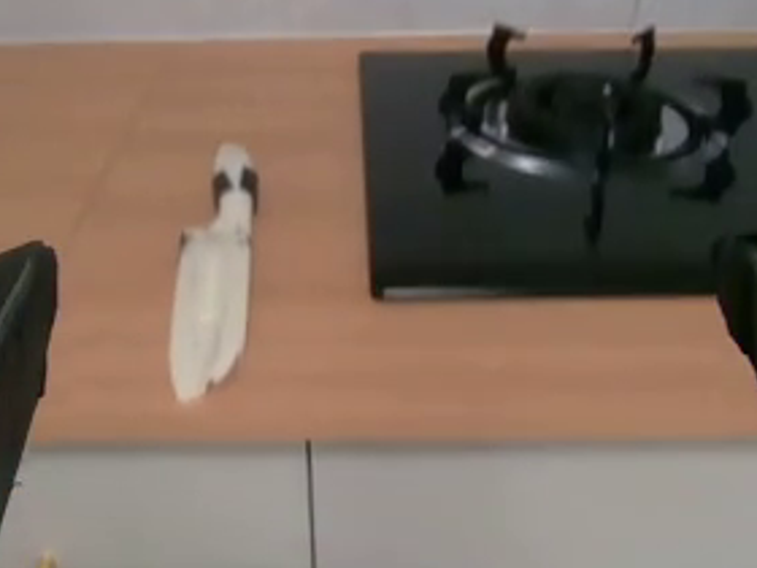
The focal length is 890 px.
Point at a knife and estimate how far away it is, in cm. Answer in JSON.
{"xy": [209, 317], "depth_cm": 45.7}
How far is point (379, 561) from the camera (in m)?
0.523
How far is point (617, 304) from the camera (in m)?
0.478
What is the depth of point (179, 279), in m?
0.484
